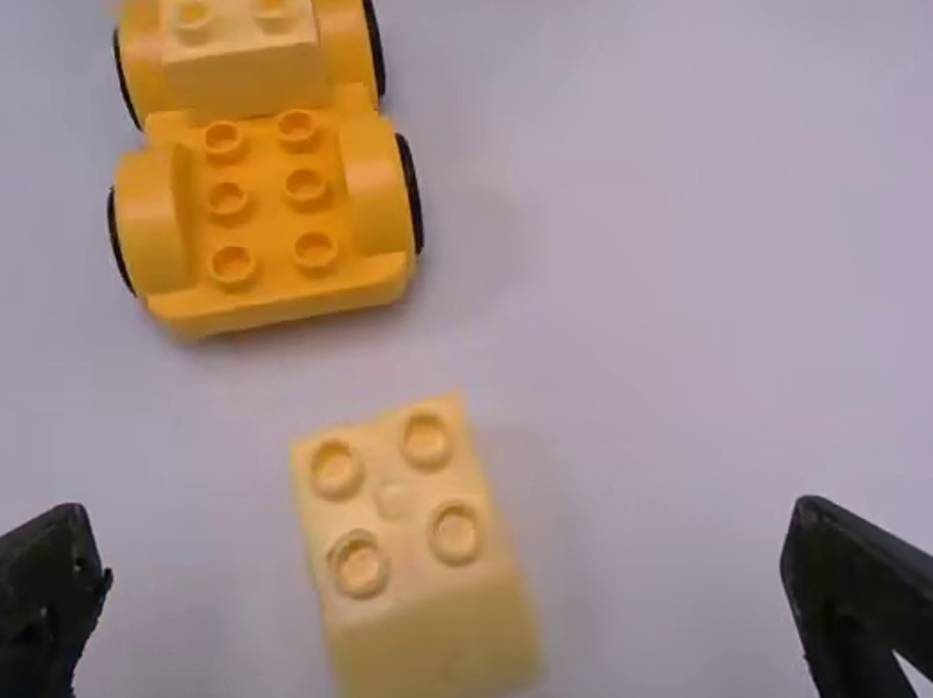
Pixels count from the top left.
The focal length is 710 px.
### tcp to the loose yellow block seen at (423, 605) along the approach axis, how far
0.6cm.

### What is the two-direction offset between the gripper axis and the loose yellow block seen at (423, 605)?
0.3cm to the left / 2.0cm down.

